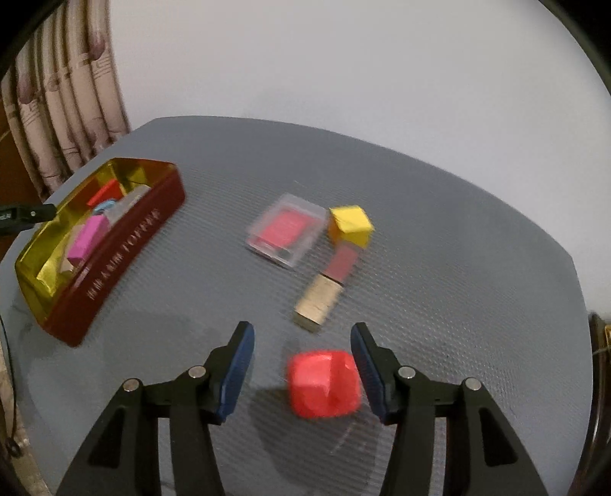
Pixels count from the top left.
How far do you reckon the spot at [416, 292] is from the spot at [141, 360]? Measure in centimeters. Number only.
28.2
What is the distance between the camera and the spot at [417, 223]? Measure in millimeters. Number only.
289
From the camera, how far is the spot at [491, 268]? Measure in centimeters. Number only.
25.3
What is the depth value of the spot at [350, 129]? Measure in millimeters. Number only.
426
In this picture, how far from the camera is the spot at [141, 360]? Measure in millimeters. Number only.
163
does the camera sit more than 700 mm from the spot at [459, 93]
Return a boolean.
False
